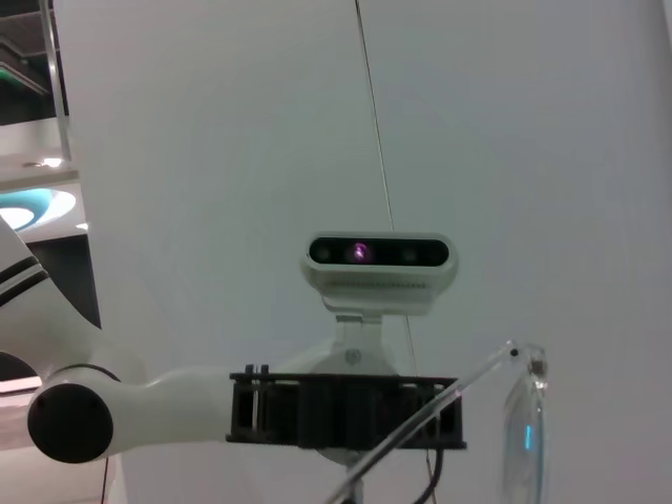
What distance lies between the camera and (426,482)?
2.687 ft

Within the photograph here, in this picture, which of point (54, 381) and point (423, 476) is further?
point (423, 476)

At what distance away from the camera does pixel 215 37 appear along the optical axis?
820mm

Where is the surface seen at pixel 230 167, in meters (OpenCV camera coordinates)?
(-0.145, -0.111, 0.820)

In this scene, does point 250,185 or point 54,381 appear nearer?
point 54,381

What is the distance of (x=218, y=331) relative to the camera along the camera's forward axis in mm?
820

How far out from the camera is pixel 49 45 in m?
5.142

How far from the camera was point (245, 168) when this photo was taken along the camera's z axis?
0.819 m

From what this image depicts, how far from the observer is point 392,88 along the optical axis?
0.810m

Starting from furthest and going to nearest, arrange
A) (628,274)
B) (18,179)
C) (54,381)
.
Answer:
(18,179), (628,274), (54,381)

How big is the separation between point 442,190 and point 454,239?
0.065 metres

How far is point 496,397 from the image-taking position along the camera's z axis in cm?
81.3

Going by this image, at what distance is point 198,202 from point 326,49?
254 millimetres

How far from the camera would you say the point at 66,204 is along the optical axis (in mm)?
4792

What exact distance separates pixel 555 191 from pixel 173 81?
507mm

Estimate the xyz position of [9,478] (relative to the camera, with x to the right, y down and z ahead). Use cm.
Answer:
(-161.8, 109.3, 311.2)

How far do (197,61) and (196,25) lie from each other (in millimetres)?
45

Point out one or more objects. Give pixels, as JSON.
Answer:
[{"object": "glasses", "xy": [522, 421]}]
